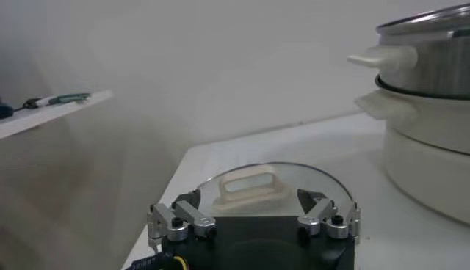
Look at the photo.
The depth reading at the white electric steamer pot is twenty-four centimetres.
